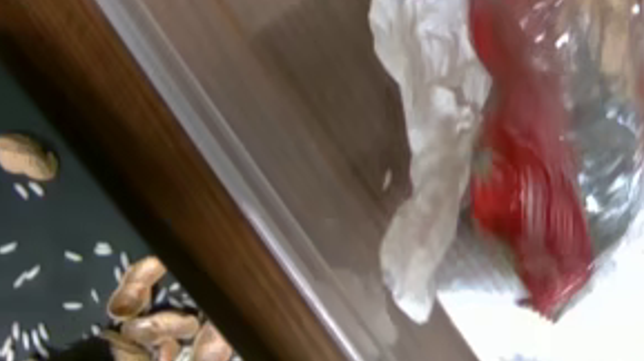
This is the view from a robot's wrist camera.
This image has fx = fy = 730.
The point at (462,322) — depth?

About 0.273 m.

I'd like to know which is nearer the camera: the point at (455,257) or the point at (571,137).

The point at (571,137).

What is the direct line distance between the point at (462,322) and the point at (573,199)?

About 0.082 m.

Can you tell how far the point at (163,161) is from the camera?

About 0.288 m.

Quick one: depth of the point at (212,284)?

About 0.289 m.

